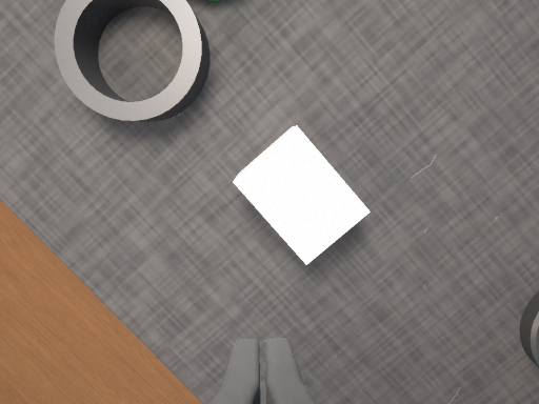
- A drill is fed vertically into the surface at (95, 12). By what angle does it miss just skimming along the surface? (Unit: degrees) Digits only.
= 0
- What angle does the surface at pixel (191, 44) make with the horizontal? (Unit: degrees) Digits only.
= 0
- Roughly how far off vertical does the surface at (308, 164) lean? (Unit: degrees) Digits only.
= 90
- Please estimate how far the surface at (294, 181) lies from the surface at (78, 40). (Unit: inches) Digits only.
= 7.2
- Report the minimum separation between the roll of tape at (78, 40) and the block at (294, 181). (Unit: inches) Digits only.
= 2.6
